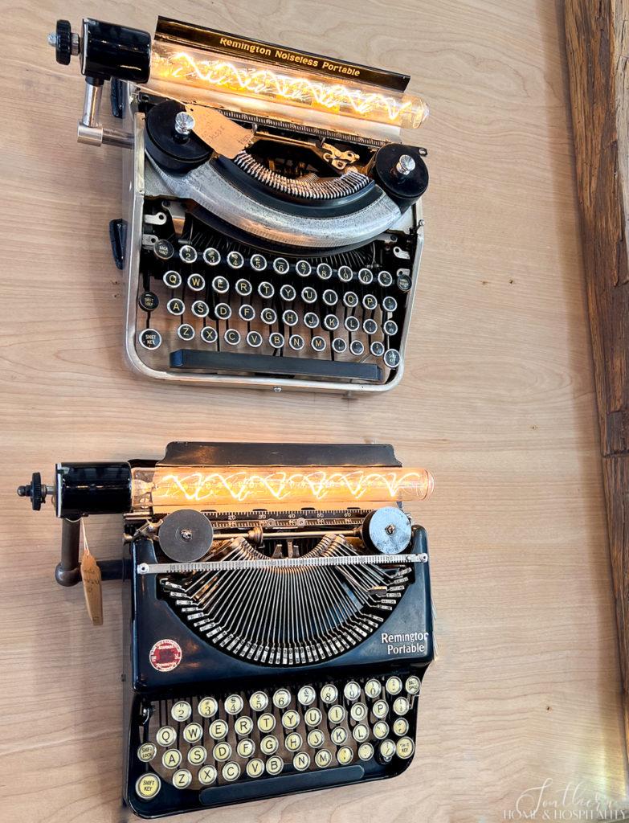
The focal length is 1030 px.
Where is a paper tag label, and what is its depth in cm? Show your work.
Pixel: (218, 131)
Opposite edges: (185, 107), (243, 148)
Span in pixels = sqrt((243 - 185)^2 + (148 - 107)^2) = 71 px
Actual span ≈ 5.9 cm
Distance from the camera = focal length * actual span / span in pixels = 1030 * 5.9 / 71 = 85.6 cm
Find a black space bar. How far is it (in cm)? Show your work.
Pixel: (272, 366)
Opposite edges: (170, 357), (381, 372)
Span in pixels = sqrt((381 - 170)^2 + (372 - 357)^2) = 212 px
Actual span ≈ 18.4 cm
Distance from the camera = focal length * actual span / span in pixels = 1030 * 18.4 / 212 = 89.4 cm
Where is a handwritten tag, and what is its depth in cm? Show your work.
Pixel: (91, 583)
Opposite edges: (82, 521), (98, 624)
Span in pixels = sqrt((98 - 82)^2 + (624 - 521)^2) = 104 px
Actual span ≈ 8.2 cm
Distance from the camera = focal length * actual span / span in pixels = 1030 * 8.2 / 104 = 81.2 cm
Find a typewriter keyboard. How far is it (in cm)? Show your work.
Pixel: (275, 733)
Opposite edges: (132, 755), (415, 711)
Span in pixels = sqrt((415 - 132)^2 + (755 - 711)^2) = 286 px
Actual span ≈ 22.8 cm
Distance from the camera = focal length * actual span / span in pixels = 1030 * 22.8 / 286 = 82.1 cm
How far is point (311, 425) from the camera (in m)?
0.974
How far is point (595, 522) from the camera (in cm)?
108.7
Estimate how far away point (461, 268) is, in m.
1.082
